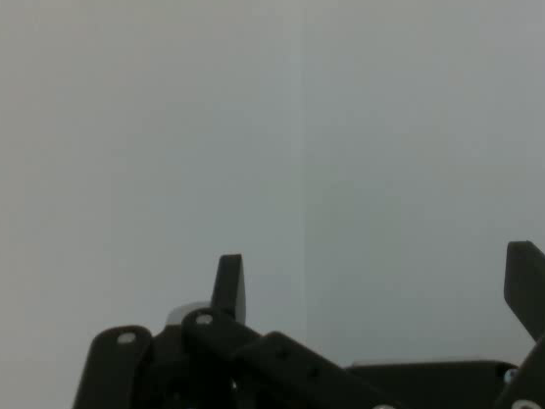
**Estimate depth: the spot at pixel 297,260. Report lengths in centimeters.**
Approximately 124.2 centimeters.

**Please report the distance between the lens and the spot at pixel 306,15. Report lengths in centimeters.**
110.4 centimeters, roughly.

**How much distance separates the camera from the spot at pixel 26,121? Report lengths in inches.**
Depth: 30.9 inches.

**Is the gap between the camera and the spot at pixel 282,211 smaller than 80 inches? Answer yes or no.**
Yes.

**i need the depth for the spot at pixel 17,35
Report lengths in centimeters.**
75.7 centimeters, roughly.

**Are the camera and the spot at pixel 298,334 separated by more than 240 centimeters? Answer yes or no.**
No.

